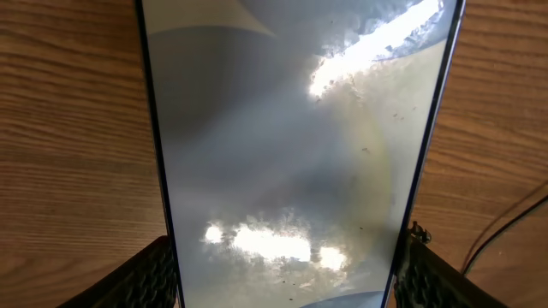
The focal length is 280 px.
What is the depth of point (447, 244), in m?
0.291
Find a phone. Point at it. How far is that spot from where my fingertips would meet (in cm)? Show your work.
Where the fingertips would meet: at (271, 253), depth ≈ 9.5 cm
Phone: at (291, 154), depth ≈ 8.1 cm
Ahead = object depth − fingertip depth = 8.1 − 9.5 = -1.4 cm
Right of the fingertips ≈ 0.6 cm
Down from the fingertips ≈ -3.4 cm
Straight-line distance = √(ahead² + right² + down²) = √((-1.4)² + 0.6² + (-3.4)²) = 3.7 cm
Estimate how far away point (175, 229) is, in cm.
8.9
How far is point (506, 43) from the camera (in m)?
0.197
